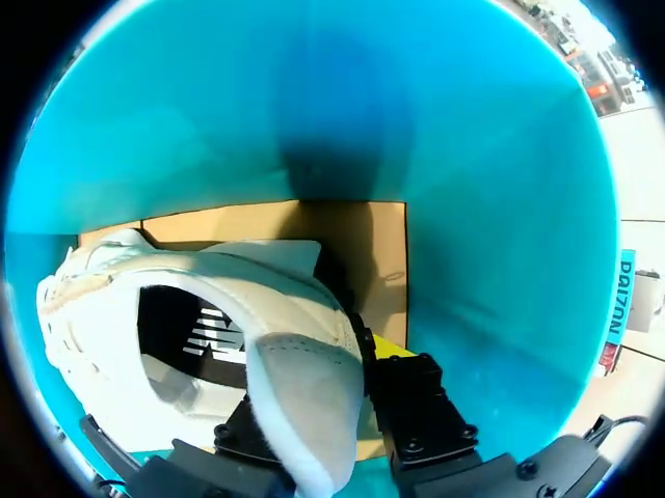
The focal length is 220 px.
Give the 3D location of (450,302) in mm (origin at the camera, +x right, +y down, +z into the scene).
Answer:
(54, 25, 104)

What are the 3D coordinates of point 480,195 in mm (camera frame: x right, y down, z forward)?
(54, -24, 74)

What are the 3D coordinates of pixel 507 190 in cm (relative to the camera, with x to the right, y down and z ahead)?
(5.6, -2.3, 5.9)

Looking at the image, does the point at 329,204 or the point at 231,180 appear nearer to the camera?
the point at 231,180

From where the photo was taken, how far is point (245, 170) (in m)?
0.084

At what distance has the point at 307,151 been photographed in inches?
2.96

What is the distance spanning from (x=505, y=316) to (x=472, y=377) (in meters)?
0.040

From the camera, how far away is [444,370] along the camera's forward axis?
107 millimetres

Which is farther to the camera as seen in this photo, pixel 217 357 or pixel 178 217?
pixel 178 217

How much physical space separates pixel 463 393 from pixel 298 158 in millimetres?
138

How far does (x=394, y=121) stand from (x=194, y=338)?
0.130m

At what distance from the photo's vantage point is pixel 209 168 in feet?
0.244

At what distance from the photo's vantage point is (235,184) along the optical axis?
97 mm

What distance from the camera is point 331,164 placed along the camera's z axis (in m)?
0.088

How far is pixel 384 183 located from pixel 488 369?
10.6 cm

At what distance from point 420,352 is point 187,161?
6.80 inches

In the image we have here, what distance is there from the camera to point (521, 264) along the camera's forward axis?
0.057m

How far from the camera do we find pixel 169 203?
0.103 metres

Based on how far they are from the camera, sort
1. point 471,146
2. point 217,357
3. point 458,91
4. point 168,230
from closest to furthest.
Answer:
point 458,91, point 471,146, point 217,357, point 168,230

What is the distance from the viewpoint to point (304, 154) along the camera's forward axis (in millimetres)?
76

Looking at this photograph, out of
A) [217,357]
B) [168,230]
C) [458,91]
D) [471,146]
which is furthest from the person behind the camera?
[168,230]

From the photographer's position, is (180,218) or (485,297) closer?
(485,297)

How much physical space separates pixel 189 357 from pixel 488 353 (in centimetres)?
14.9
